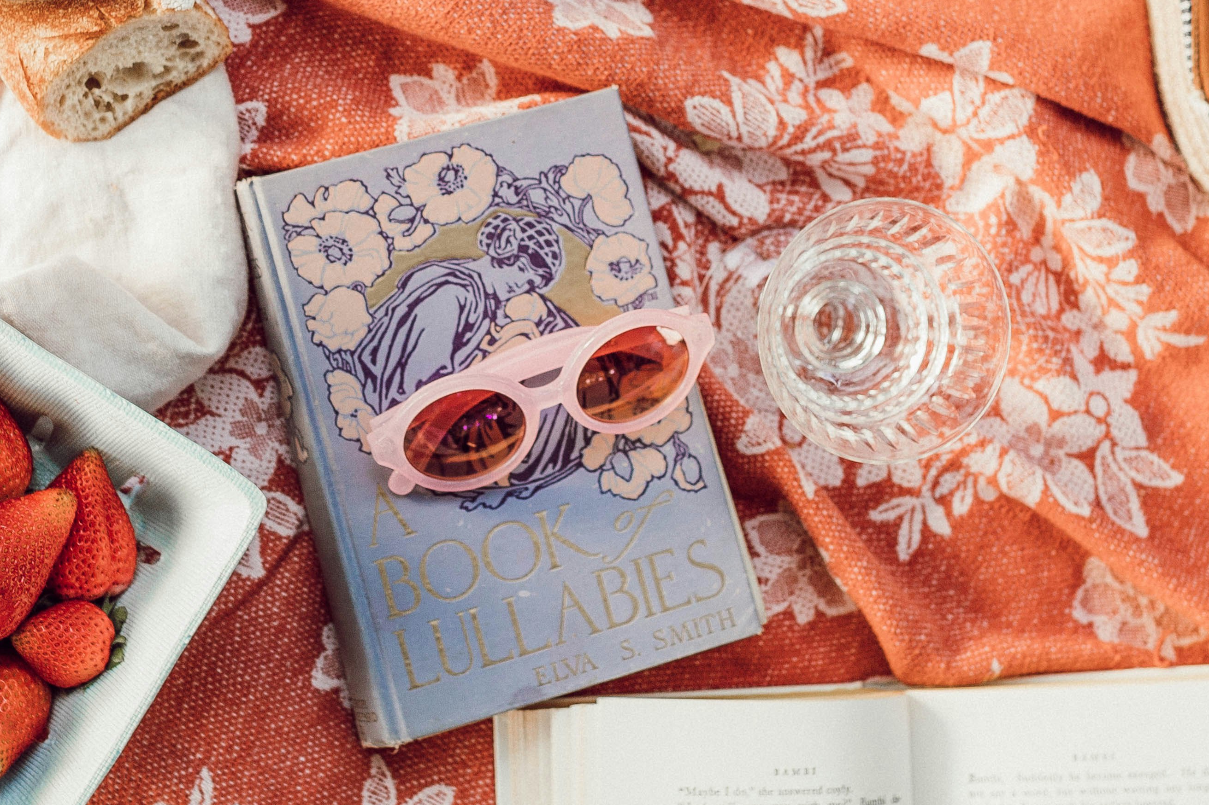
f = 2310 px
width (the lavender hardcover book at (575,491)): 15.2 cm
longest extent of the lavender hardcover book at (575,491): 22.0 cm
the square mint green bowl at (63,422) ↔ the lavender hardcover book at (575,491) distance: 20.2 cm
